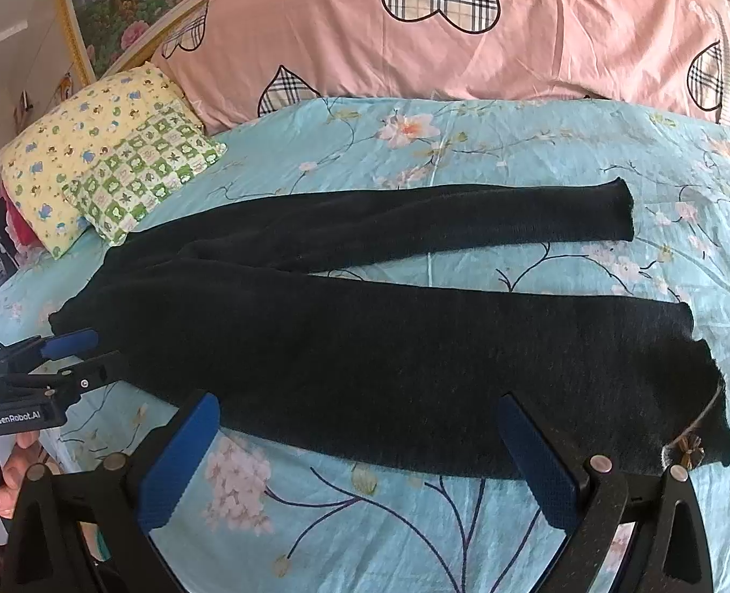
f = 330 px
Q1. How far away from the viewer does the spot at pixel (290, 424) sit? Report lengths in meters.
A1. About 0.169 meters.

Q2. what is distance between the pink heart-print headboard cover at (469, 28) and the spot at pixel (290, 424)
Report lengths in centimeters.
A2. About 63.3 centimeters.

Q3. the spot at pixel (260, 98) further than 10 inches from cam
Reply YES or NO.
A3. YES.

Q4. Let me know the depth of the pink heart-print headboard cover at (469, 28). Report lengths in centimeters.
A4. About 41.2 centimeters.

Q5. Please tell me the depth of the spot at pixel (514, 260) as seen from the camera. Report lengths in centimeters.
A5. About 21.8 centimeters.

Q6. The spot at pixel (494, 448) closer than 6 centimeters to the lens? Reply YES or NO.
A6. NO.

